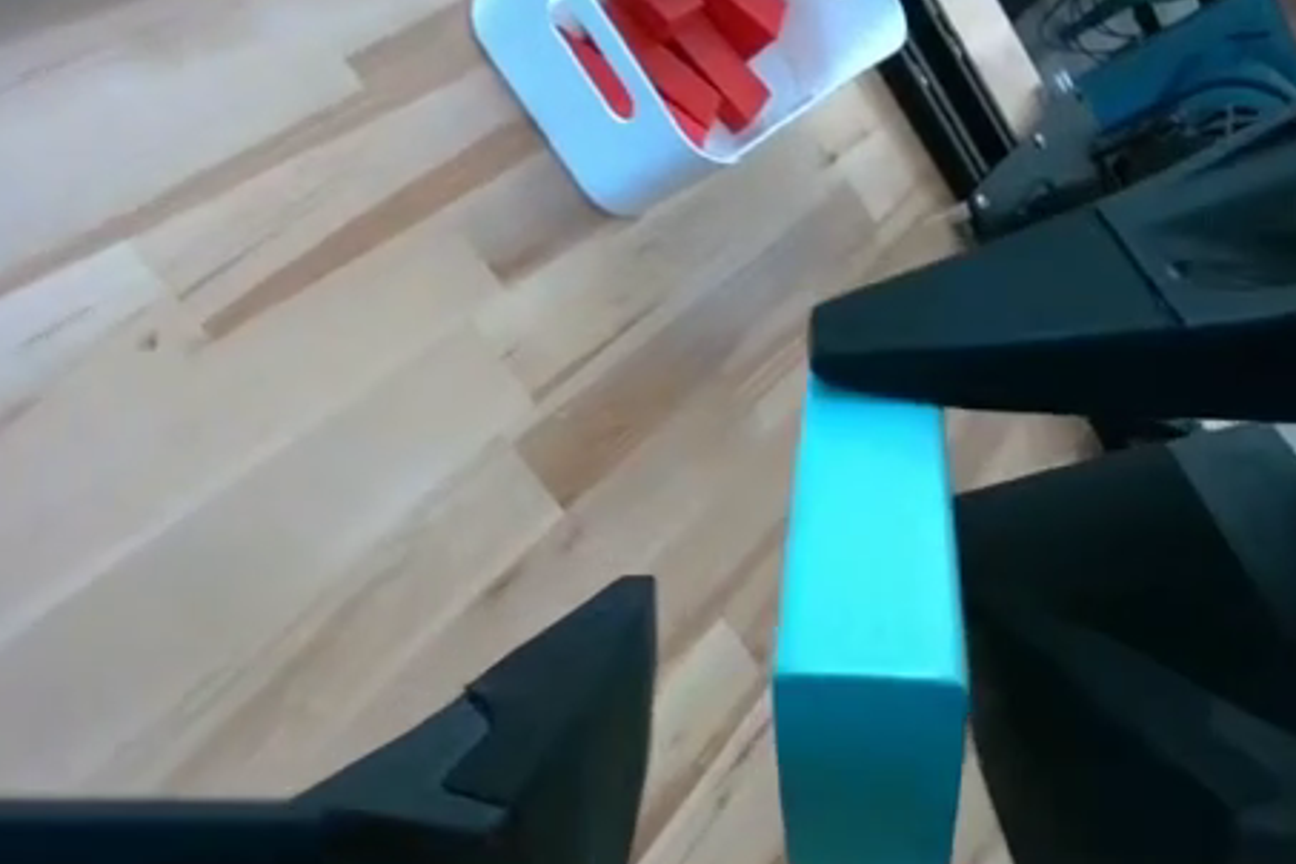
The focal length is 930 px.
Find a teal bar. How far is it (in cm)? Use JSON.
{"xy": [862, 642], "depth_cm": 7.3}
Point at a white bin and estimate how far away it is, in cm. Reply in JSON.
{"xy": [605, 127], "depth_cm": 40.7}
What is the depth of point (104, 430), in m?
0.307
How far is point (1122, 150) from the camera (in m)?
0.592
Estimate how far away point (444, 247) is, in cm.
39.6
